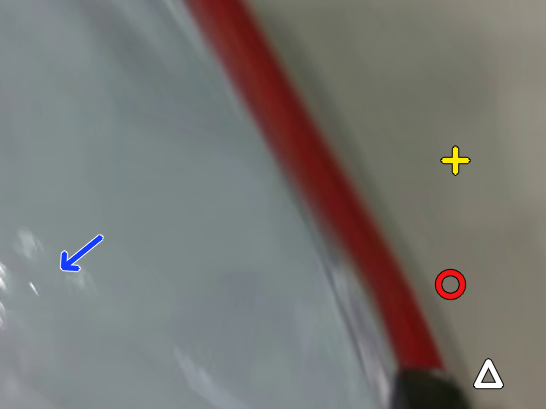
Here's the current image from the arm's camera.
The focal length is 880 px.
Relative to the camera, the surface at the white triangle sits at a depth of 8 inches.
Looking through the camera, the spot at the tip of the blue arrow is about 9 inches away.
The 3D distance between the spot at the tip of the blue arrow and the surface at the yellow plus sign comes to 4 inches.
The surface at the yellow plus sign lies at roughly 8 inches from the camera.
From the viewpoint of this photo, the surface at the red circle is 8 inches away.
